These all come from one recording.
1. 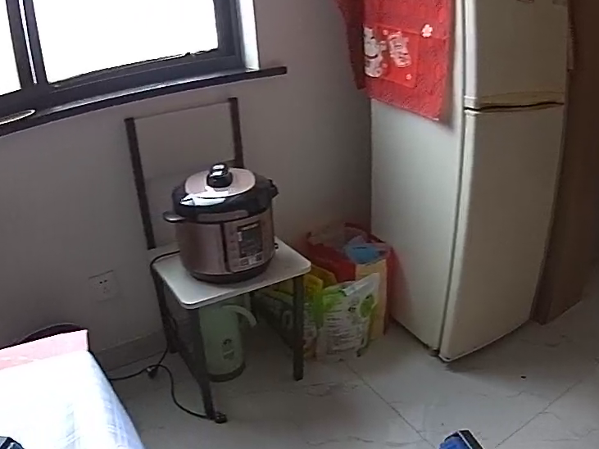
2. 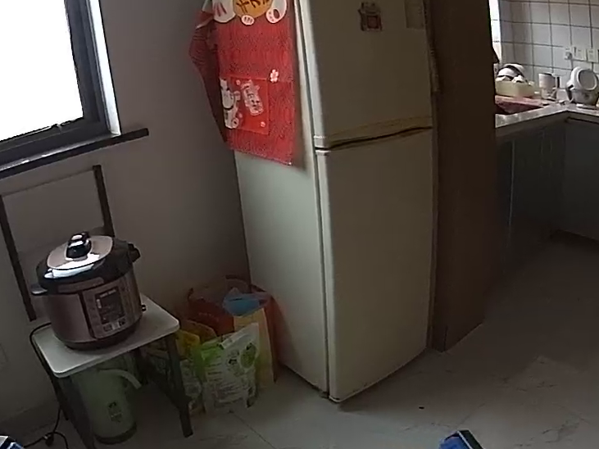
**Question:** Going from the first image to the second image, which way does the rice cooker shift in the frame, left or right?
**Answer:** left

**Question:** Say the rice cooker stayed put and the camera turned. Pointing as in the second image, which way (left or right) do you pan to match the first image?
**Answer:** left

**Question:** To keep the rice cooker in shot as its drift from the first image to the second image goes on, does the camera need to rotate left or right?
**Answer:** left

